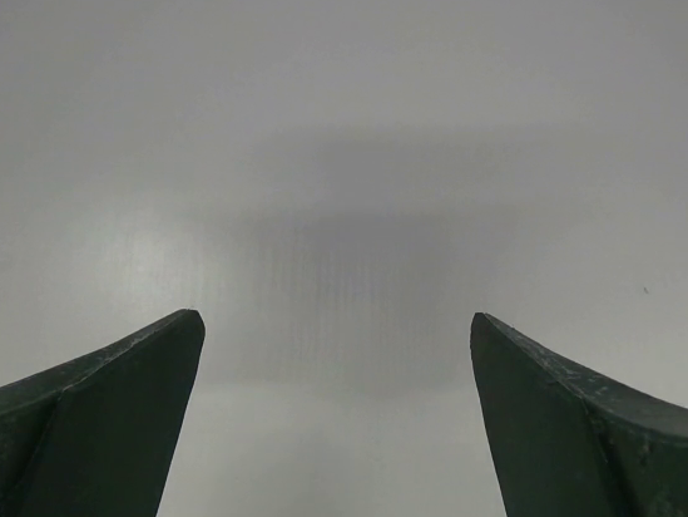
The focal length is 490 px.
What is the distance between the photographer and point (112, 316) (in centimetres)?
24.6

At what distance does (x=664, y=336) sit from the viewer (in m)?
0.28

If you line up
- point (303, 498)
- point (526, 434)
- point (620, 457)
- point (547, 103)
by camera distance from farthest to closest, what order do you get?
point (547, 103) > point (303, 498) > point (526, 434) > point (620, 457)

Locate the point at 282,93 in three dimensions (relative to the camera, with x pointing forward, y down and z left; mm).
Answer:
(298, -99, 37)

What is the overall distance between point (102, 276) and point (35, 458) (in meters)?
0.20

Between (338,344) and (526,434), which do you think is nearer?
(526,434)

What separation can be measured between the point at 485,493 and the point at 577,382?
0.18 metres

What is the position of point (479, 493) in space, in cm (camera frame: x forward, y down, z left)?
(23.8, 11.6, -6.7)

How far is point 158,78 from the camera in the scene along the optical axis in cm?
29.1

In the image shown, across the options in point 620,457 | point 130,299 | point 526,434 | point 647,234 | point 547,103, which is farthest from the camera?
point 547,103

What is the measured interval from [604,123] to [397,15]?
0.508 ft

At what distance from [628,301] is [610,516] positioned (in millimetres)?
248

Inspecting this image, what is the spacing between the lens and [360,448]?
23.9 cm

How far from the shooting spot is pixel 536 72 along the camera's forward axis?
0.33 m

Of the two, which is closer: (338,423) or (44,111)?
(338,423)

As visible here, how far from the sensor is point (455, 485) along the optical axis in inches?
9.39

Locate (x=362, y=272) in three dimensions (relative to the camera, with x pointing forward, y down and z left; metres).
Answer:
(0.268, 0.008, -0.010)

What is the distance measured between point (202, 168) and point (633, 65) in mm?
301

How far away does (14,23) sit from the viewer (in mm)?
292

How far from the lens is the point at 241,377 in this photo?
0.24 m

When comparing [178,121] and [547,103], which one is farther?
[547,103]

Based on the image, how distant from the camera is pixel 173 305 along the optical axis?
9.89 inches

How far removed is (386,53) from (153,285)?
203 millimetres
